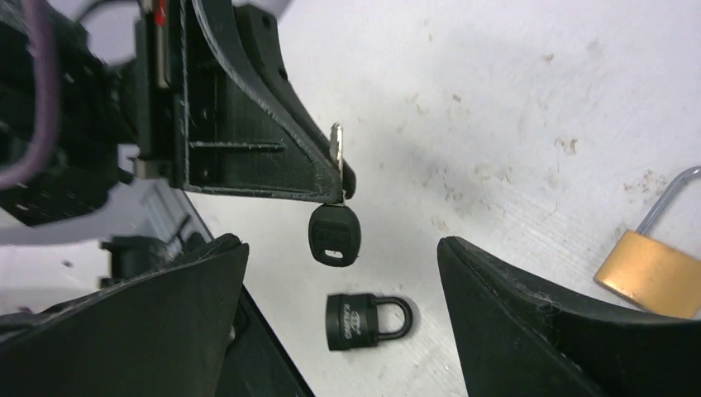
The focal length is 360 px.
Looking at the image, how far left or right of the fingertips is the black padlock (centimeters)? Just about 1.9 centimeters right.
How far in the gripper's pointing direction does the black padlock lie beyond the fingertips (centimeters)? Roughly 5.2 centimeters ahead of the tips.
